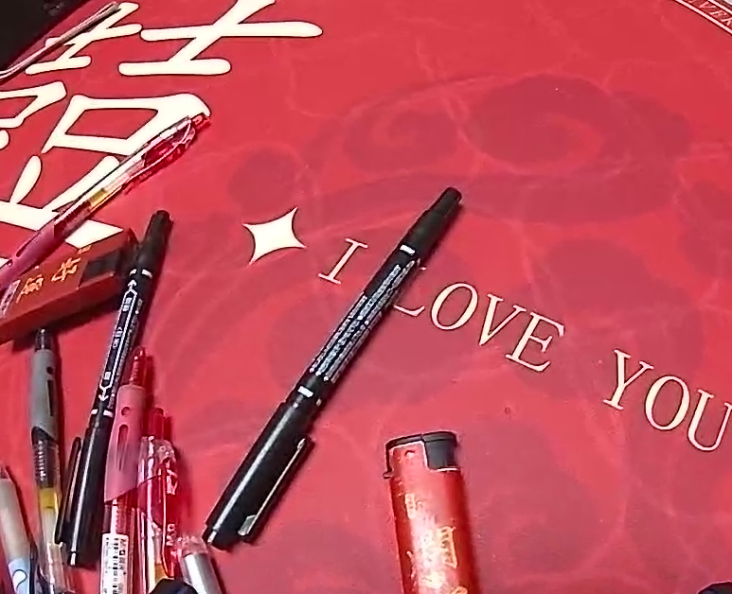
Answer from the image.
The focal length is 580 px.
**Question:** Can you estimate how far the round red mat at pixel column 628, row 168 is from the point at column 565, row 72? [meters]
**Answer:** about 0.07 metres

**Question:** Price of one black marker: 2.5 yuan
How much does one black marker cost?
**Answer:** One black marker costs 2.5 yuan.

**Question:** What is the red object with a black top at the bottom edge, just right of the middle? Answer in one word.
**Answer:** Lighter

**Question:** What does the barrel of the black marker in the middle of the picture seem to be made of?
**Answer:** Plastic

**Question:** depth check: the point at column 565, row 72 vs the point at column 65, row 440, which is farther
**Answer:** the point at column 565, row 72

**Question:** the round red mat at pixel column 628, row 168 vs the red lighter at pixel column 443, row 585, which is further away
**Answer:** the round red mat

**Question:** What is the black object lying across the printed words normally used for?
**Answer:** Writing or marking

